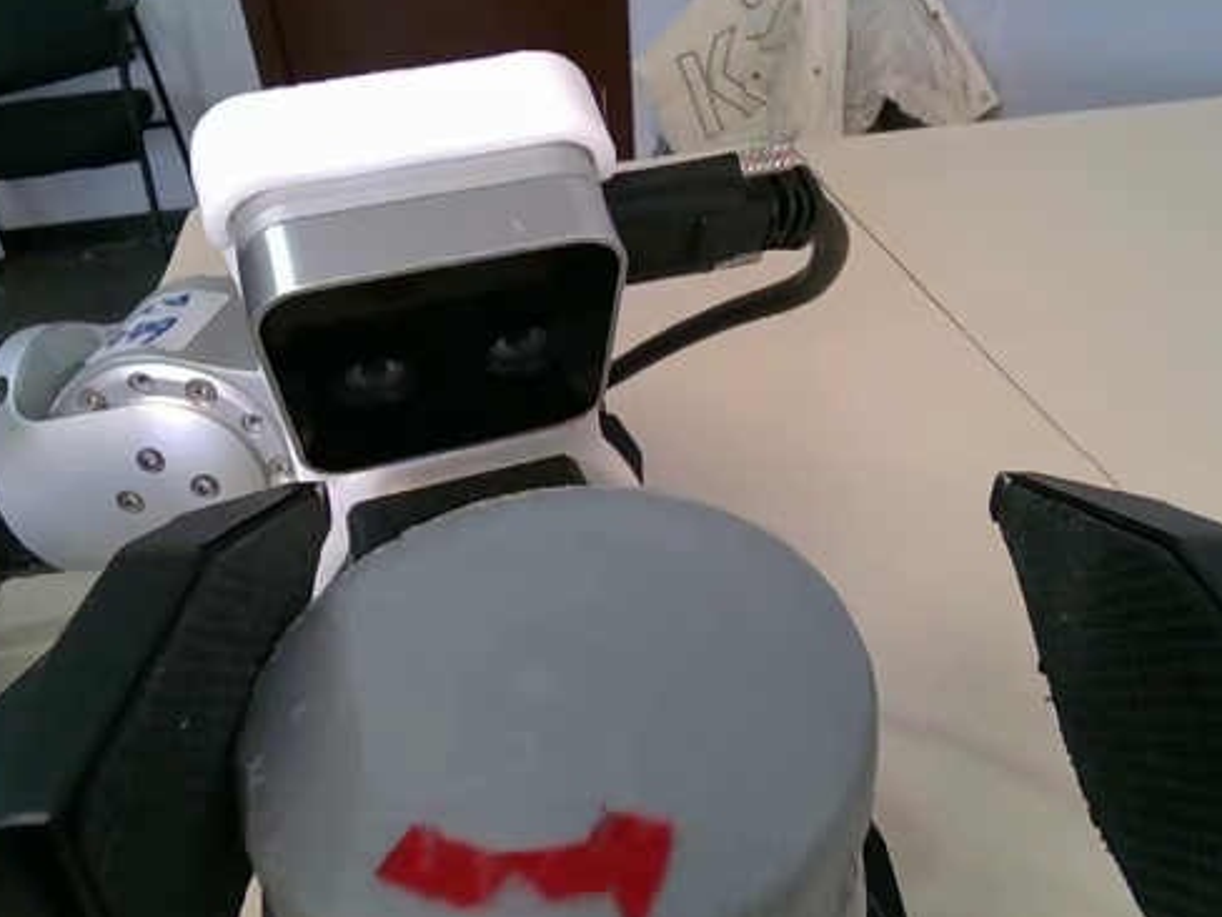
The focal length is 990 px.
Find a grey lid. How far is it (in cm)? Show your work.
Pixel: (564, 657)
Opposite edges: (244, 767), (872, 767)
Span in pixels = 872 - 244 = 628 px
Physical span ≈ 4.5 cm
Depth = focal length · physical span / span in pixels = 990 · 4.5 / 628 = 7.1 cm
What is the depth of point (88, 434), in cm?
20.0
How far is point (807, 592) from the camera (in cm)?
7.9
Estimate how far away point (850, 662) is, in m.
0.073
